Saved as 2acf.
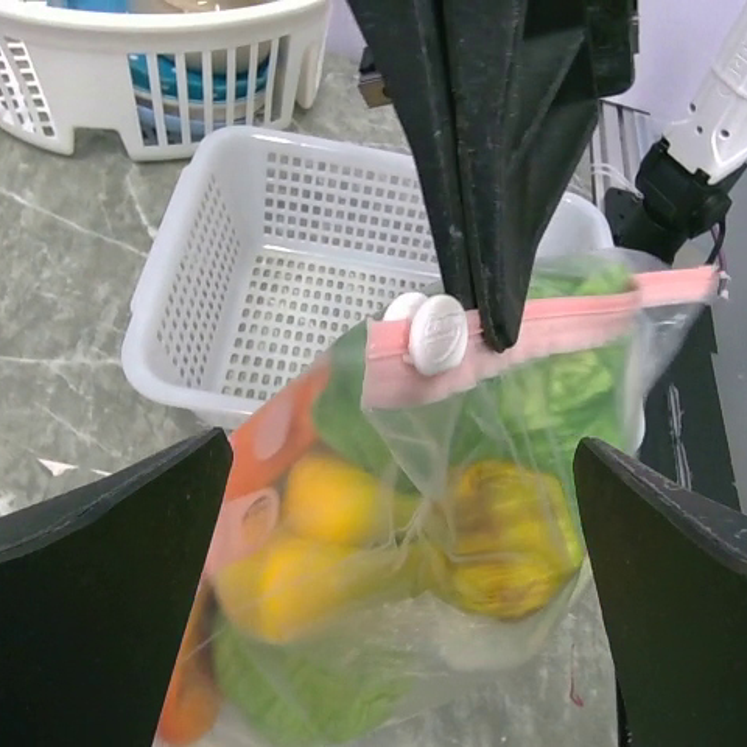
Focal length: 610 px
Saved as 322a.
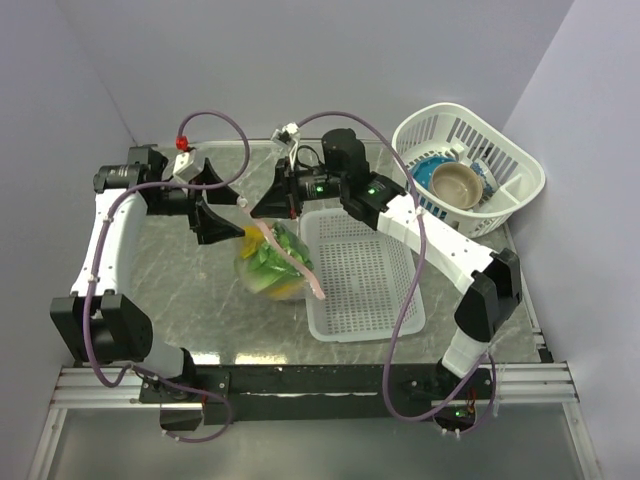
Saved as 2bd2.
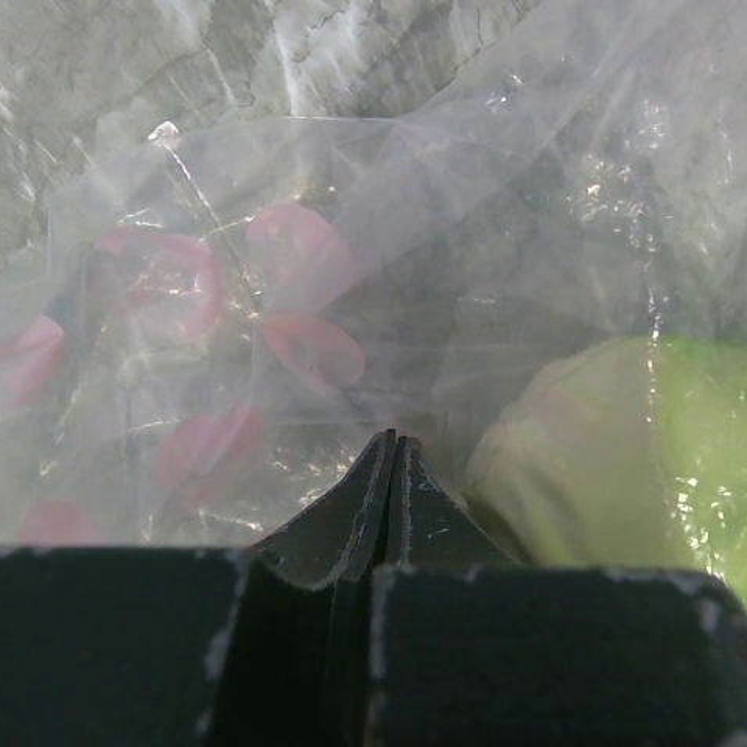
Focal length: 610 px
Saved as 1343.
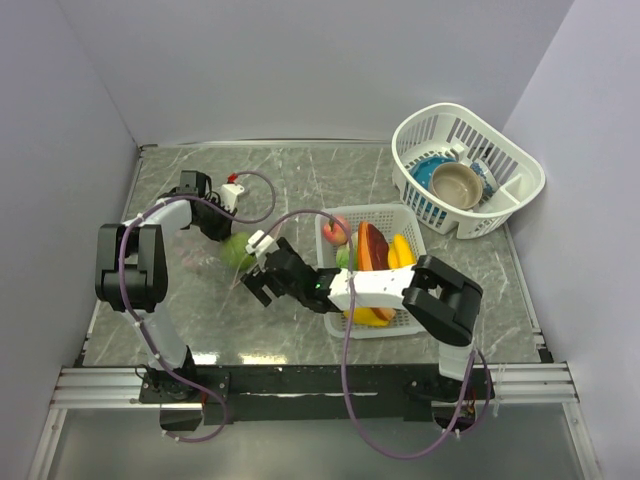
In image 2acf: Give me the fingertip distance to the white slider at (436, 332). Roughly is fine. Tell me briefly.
Looks like 2 inches.
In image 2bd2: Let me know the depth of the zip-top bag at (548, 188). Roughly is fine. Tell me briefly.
6 inches.
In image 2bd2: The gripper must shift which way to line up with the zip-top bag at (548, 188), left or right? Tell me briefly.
Going by the photo, right.
